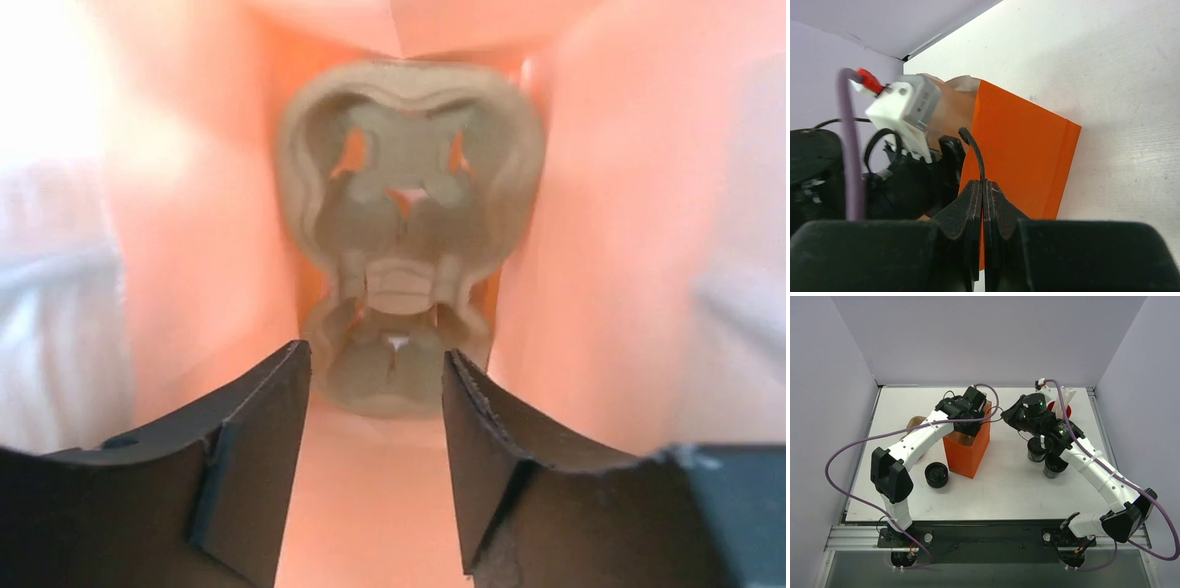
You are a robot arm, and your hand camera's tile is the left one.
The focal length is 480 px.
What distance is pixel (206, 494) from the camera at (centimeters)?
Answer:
Roughly 7.0 centimeters from the viewpoint.
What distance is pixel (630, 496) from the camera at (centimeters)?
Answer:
Roughly 3.8 centimeters from the viewpoint.
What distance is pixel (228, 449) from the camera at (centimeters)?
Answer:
Roughly 7.8 centimeters from the viewpoint.
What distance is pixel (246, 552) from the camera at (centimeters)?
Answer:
Roughly 8.9 centimeters from the viewpoint.
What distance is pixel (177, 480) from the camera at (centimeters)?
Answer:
Roughly 6.0 centimeters from the viewpoint.
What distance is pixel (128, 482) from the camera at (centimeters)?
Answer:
Roughly 5.0 centimeters from the viewpoint.
